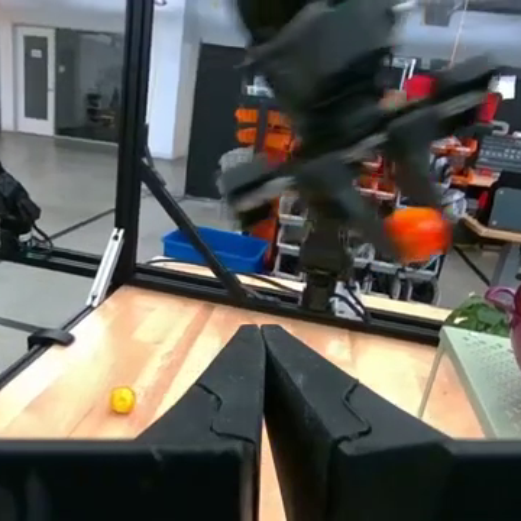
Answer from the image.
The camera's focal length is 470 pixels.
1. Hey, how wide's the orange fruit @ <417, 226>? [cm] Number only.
2.9
